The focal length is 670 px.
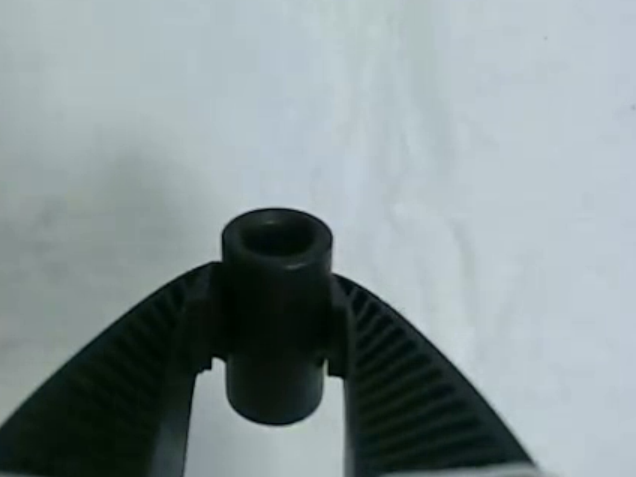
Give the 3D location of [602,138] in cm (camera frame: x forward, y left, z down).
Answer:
(18.0, -7.5, -2.6)

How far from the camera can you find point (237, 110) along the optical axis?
0.585 ft

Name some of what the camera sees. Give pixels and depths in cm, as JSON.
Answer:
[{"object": "black sleeve", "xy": [276, 269], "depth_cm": 12.1}]

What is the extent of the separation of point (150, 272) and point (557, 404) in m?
0.111

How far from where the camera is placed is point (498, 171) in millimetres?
180

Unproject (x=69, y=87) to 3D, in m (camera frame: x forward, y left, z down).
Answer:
(0.177, 0.066, -0.040)

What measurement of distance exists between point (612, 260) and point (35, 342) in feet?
0.500

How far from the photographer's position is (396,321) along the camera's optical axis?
0.396ft

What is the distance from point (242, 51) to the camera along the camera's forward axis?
0.178 m

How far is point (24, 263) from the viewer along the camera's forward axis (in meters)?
0.177

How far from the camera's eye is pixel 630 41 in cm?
18.0

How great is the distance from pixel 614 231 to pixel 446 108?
5.4 centimetres

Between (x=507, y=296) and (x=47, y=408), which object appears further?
(x=507, y=296)

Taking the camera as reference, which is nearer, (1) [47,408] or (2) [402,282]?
(1) [47,408]

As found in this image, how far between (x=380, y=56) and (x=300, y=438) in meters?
0.103

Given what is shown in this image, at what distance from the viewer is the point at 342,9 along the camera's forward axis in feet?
0.586

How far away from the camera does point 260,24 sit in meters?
0.178
